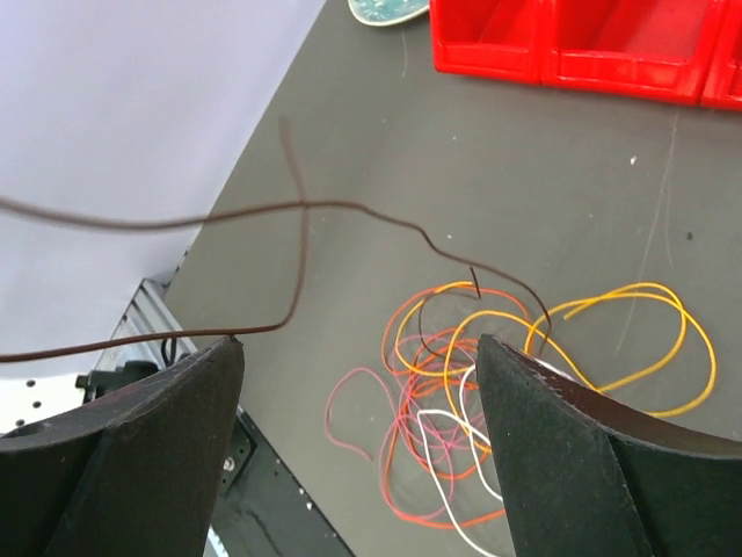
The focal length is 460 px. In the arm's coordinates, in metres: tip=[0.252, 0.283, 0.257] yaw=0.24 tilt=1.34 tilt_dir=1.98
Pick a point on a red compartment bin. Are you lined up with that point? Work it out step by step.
Red compartment bin: at (506, 29)
Where the gripper would land if it went straight down: (554, 418)
Gap right in the picture ≈ 0.018 m, after correcting for the viewing angle (in raw pixels, the point is left of the landing spot)
Gap up in the picture ≈ 0.375 m
Picture right, in the arm's axes = (cos(yaw), sin(yaw)) = (cos(0.24), sin(0.24)) = (0.971, 0.238)
Picture up, in the arm's axes = (-sin(yaw), cos(yaw)) = (-0.238, 0.971)
Move = gap right * picture right + gap up * picture up = 0.018 * (0.971, 0.238) + 0.375 * (-0.238, 0.971) = (-0.072, 0.368) m
Goal = tip + move = (0.252, 0.283) + (-0.072, 0.368) = (0.180, 0.651) m
Length of the move = sqrt((-0.072)^2 + 0.368^2) = 0.375 m
Lined up (within 0.02 m)? 0.375 >= 0.02, so no
